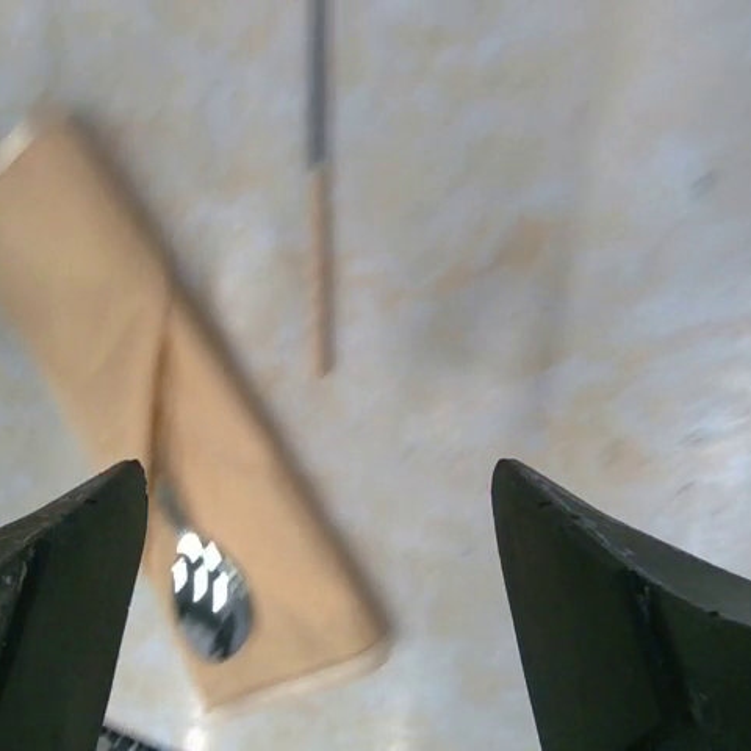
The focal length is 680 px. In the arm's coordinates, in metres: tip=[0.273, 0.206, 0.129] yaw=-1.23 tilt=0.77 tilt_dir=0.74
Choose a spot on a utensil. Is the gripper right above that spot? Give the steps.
Utensil: pixel (210, 587)
Spot straight below the gripper: (431, 385)
Gap right in the image ~ -0.090 m
Gap up in the image ~ -0.091 m
Image right, in the arm's axes = (cos(yaw), sin(yaw)) = (cos(-1.23), sin(-1.23)) = (0.334, -0.942)
Image up, in the arm's axes = (-sin(yaw), cos(yaw)) = (0.942, 0.334)
Move = gap right * image right + gap up * image up = -0.090 * (0.334, -0.942) + (-0.091) * (0.942, 0.334) = (-0.116, 0.054) m
Goal = tip + move = (0.273, 0.206) + (-0.116, 0.054) = (0.157, 0.260) m
Distance to move = sqrt((-0.116)**2 + 0.054**2) = 0.128 m
Lined up (within 0.02 m)? 0.128 >= 0.02, so no
